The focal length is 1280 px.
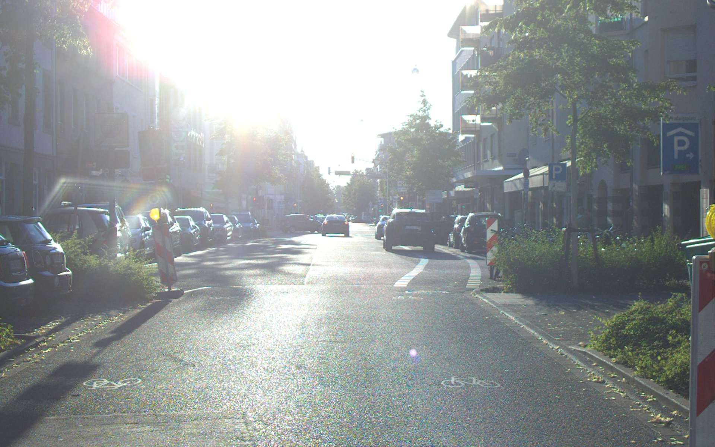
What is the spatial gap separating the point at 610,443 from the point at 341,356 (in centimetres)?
492

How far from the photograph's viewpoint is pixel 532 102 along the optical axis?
2289cm

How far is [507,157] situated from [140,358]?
67.3 meters

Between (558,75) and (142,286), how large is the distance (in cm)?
785

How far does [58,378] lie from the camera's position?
456 inches

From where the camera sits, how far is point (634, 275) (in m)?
23.1

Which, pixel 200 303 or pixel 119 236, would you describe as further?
pixel 119 236

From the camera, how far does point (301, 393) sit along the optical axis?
10.4 m

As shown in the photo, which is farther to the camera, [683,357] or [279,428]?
[683,357]

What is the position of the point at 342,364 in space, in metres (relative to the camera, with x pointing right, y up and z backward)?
(-0.12, -1.40, -12.32)

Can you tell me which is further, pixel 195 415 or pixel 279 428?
pixel 195 415

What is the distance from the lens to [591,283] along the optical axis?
23660mm

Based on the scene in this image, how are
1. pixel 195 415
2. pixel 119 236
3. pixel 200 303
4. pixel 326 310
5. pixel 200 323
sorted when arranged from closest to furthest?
pixel 195 415
pixel 200 323
pixel 326 310
pixel 200 303
pixel 119 236

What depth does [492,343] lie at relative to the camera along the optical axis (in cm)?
1432

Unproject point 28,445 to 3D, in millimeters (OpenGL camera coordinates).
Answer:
(-2170, -1493, -8479)

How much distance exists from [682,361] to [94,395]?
4894mm

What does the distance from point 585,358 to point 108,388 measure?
4811 millimetres

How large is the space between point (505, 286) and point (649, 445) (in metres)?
15.5

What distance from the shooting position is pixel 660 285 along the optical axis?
23881mm

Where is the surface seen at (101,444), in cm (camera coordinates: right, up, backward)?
(-166, -147, -838)

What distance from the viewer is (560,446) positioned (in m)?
8.27

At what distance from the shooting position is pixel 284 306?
19412 mm

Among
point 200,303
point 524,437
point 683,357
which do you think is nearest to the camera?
point 524,437
